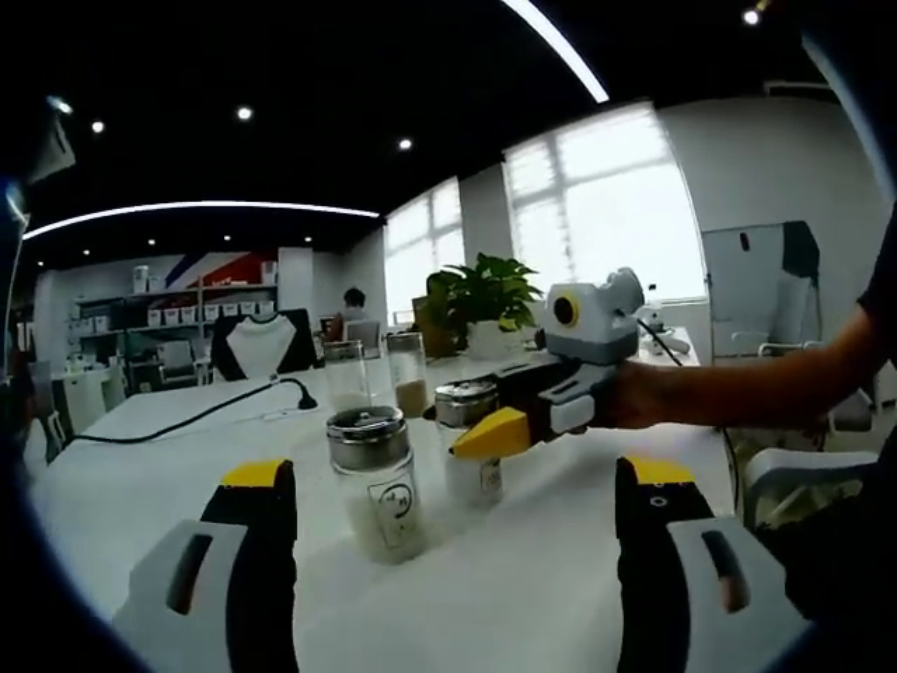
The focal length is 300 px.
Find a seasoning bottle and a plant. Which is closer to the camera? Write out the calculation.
Seasoning bottle: at (372, 456), depth ≈ 12.6 cm
Plant: at (494, 290), depth ≈ 94.3 cm
Compare the depths: 12.6 < 94.3
Closer: seasoning bottle
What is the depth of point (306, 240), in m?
4.734
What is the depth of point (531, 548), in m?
0.133
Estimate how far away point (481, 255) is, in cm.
100.9
